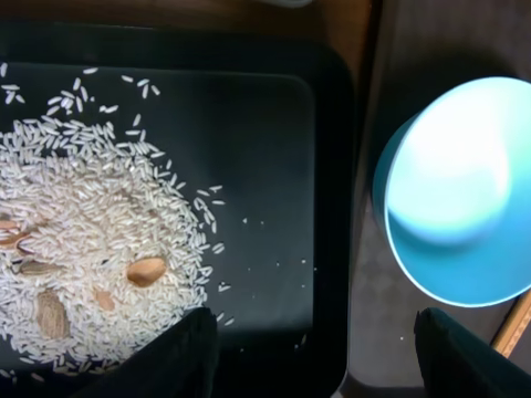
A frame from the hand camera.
the black tray located at column 257, row 111 lateral offset from jaws = Left 0.031 meters.
gripper tip distance to the bowl located at column 478, row 189 = 0.179 meters.
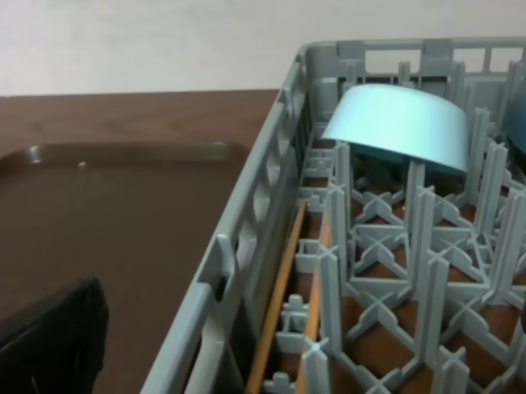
the bowl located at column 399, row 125 lateral offset from jaws = Right 0.060 meters.
